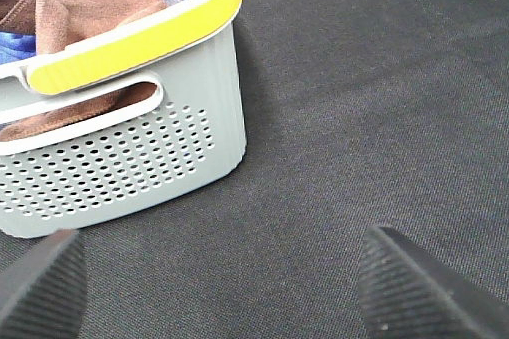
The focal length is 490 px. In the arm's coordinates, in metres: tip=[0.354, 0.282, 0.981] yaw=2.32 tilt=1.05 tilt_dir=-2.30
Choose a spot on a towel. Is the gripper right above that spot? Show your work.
Towel: at (54, 11)
Where the gripper would land: below the image
Gap right in the image ≈ -0.150 m
Gap up in the image ≈ 0.276 m
Image right, in the arm's axes = (cos(yaw), sin(yaw)) = (cos(2.32), sin(2.32)) = (-0.681, 0.732)
Image up, in the arm's axes = (-sin(yaw), cos(yaw)) = (-0.732, -0.681)
Move = gap right * image right + gap up * image up = -0.150 * (-0.681, 0.732) + 0.276 * (-0.732, -0.681) = (-0.100, -0.298) m
Target = tip + move = (0.354, 0.282) + (-0.100, -0.298) = (0.254, -0.016) m
Length of the move = sqrt((-0.100)^2 + (-0.298)^2) = 0.314 m
Lined up (within 0.02 m)? 0.314 >= 0.02, so no
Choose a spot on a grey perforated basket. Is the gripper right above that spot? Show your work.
Grey perforated basket: at (113, 165)
Where the gripper would land: below the image
Gap right in the image ≈ -0.106 m
Gap up in the image ≈ 0.164 m
Image right, in the arm's axes = (cos(yaw), sin(yaw)) = (cos(2.32), sin(2.32)) = (-0.681, 0.732)
Image up, in the arm's axes = (-sin(yaw), cos(yaw)) = (-0.732, -0.681)
Move = gap right * image right + gap up * image up = -0.106 * (-0.681, 0.732) + 0.164 * (-0.732, -0.681) = (-0.048, -0.189) m
Target = tip + move = (0.354, 0.282) + (-0.048, -0.189) = (0.306, 0.093) m
Length of the move = sqrt((-0.048)^2 + (-0.189)^2) = 0.195 m
Lined up (within 0.02 m)? 0.195 >= 0.02, so no
